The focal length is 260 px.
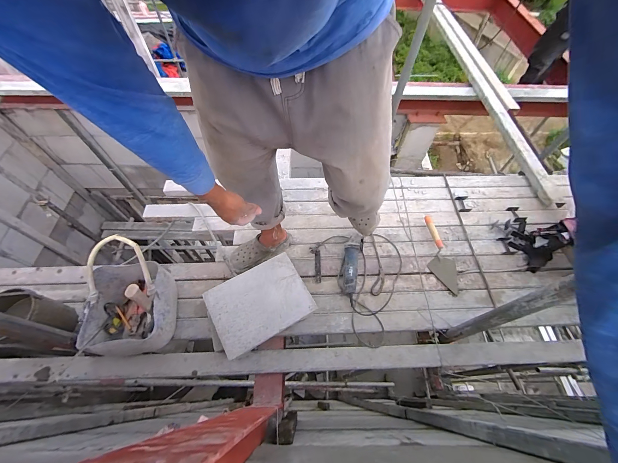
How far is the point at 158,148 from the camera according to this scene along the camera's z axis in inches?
16.19

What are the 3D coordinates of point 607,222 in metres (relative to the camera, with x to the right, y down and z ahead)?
(0.172, -0.005, 0.152)

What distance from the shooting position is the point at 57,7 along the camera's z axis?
225 millimetres

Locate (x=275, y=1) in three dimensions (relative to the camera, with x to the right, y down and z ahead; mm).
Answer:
(-32, -215, 248)

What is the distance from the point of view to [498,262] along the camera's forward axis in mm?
1233

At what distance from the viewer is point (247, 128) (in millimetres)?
599

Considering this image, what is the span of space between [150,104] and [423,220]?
125.8 centimetres

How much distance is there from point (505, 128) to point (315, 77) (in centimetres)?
171.4

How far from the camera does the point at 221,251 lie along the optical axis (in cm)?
122.0

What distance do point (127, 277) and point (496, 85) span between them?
100.96 inches

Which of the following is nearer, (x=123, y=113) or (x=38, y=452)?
(x=123, y=113)

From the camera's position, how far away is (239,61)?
17.10 inches

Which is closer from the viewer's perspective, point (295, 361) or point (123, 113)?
point (123, 113)

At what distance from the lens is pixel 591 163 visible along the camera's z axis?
0.156 metres

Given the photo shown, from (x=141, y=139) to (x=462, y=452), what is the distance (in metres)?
1.051

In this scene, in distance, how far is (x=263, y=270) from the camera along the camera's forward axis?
3.489 ft

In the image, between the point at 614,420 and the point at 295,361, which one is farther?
the point at 295,361

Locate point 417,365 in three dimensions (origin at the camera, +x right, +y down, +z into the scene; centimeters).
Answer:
(42.2, 51.9, 102.9)

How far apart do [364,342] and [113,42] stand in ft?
3.575

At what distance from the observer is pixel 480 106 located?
1840 mm

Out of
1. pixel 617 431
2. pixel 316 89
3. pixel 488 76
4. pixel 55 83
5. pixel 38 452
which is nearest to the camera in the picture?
pixel 617 431

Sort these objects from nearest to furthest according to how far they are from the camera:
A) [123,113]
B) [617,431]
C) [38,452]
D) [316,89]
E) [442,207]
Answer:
[617,431], [123,113], [316,89], [38,452], [442,207]

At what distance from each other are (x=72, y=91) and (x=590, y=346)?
1.623 ft
